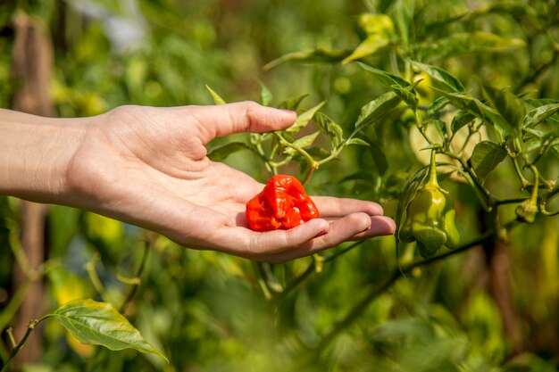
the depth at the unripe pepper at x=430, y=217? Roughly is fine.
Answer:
About 53cm from the camera.
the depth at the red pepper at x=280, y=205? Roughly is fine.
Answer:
About 59cm from the camera.
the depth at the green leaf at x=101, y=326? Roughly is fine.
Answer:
About 53cm from the camera.
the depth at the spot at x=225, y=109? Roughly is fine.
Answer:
About 58cm from the camera.
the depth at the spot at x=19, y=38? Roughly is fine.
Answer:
About 79cm from the camera.
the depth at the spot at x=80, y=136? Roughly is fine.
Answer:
About 60cm from the camera.
